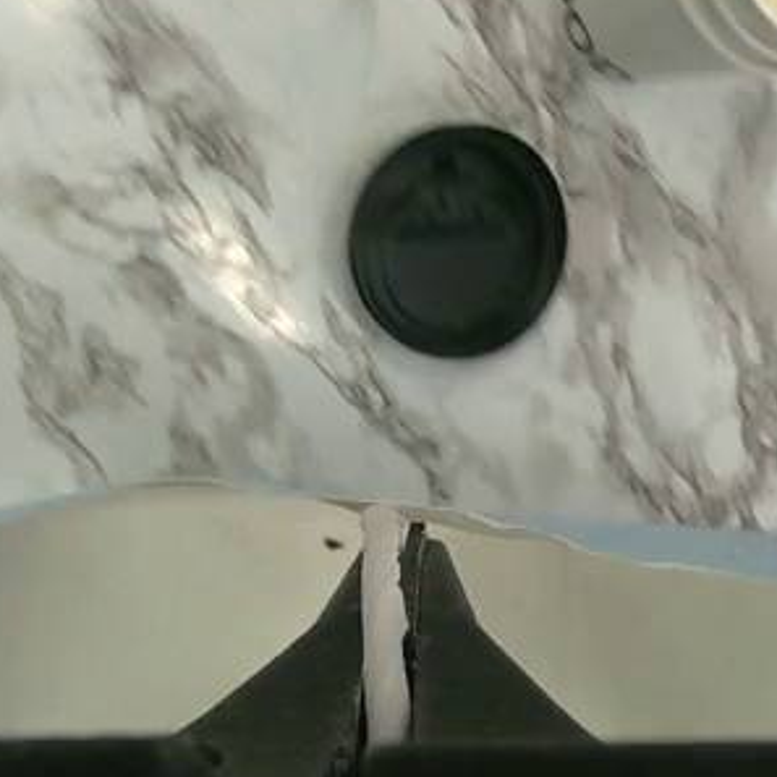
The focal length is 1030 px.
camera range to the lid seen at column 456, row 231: 41.2 centimeters
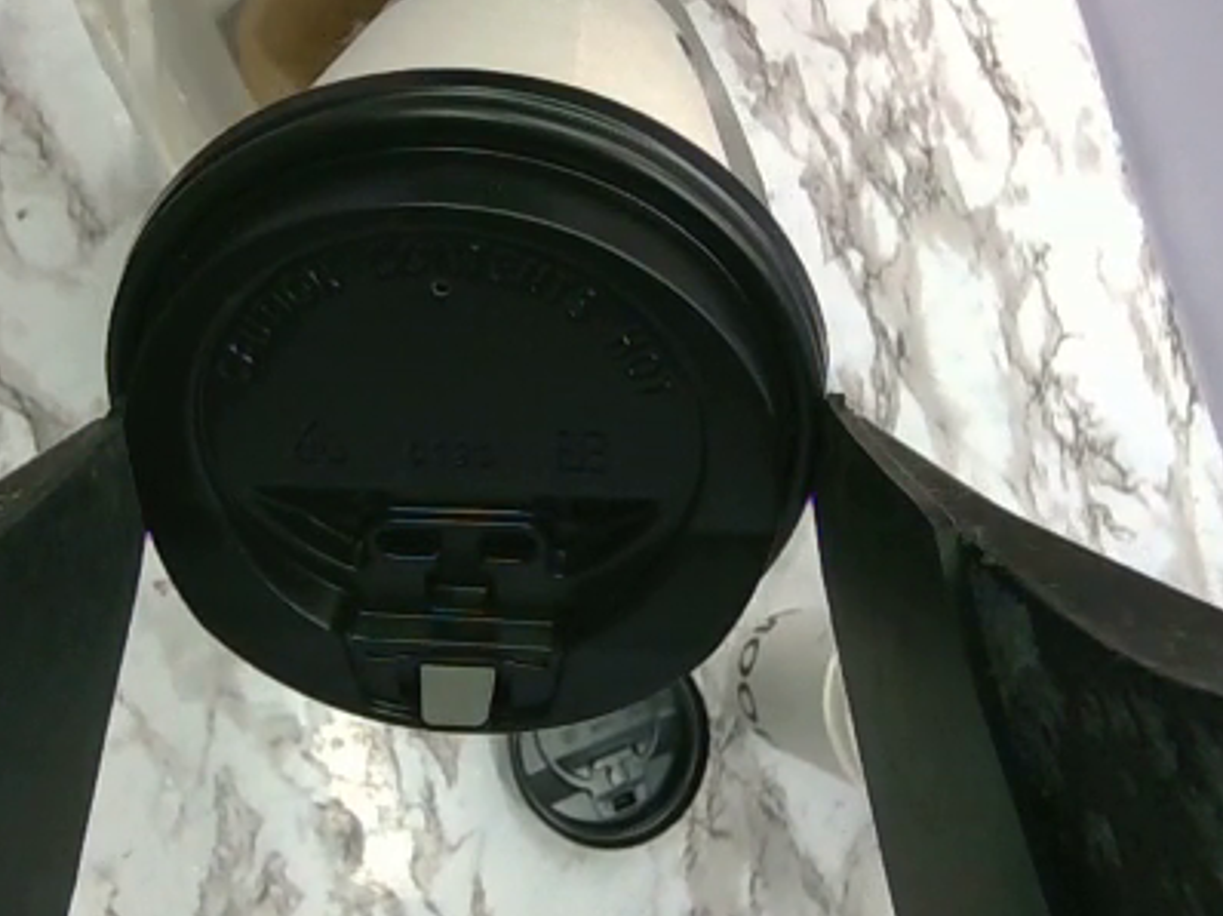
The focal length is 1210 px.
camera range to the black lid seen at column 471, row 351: 13.3 centimeters
